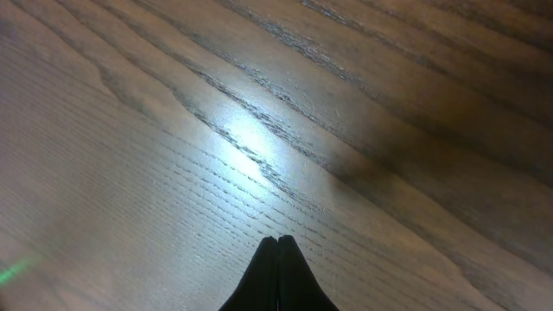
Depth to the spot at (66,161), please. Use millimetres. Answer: Roughly 173 millimetres.
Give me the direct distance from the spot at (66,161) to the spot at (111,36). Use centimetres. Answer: About 9.4 centimetres apart.
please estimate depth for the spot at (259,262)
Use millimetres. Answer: 74 millimetres, roughly.
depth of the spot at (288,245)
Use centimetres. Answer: Roughly 8.4 centimetres from the viewpoint.
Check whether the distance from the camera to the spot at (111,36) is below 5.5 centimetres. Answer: No
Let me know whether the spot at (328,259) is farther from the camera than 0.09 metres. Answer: Yes
